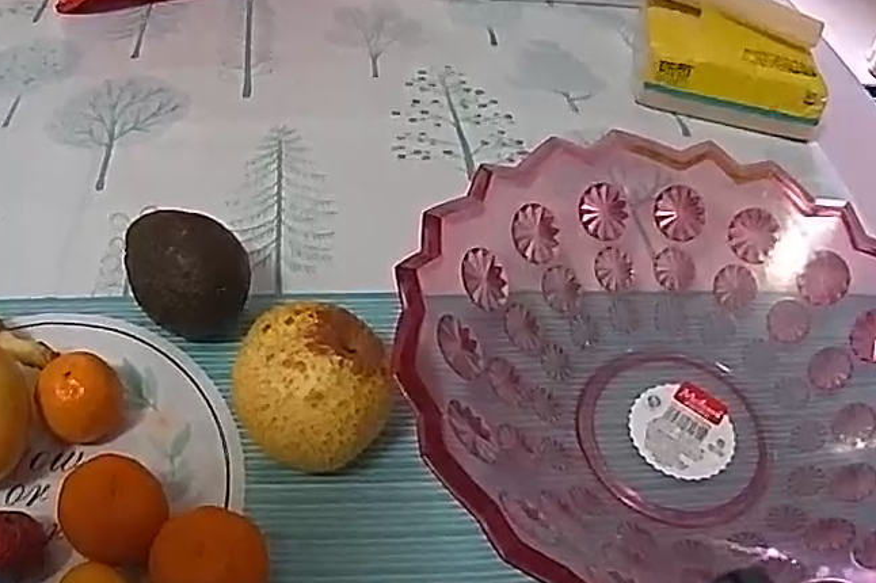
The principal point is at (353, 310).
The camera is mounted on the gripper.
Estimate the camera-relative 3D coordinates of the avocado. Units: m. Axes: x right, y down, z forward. (-0.078, -0.028, 0.375)
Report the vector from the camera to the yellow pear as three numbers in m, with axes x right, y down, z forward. (-0.018, 0.020, 0.319)
